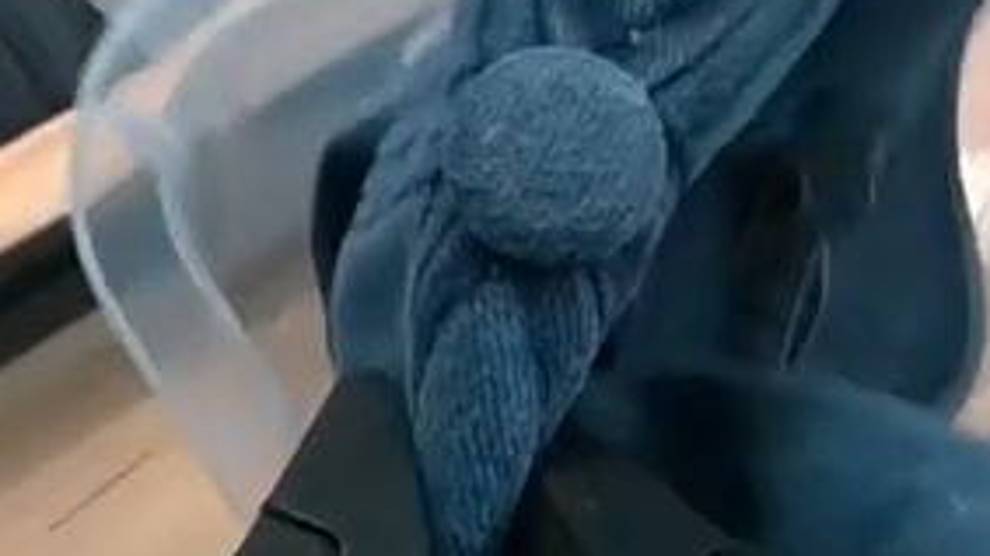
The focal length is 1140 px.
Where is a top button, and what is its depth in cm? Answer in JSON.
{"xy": [557, 145], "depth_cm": 8.6}
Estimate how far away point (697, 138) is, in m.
0.096
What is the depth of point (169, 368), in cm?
13.5
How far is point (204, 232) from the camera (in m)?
0.141
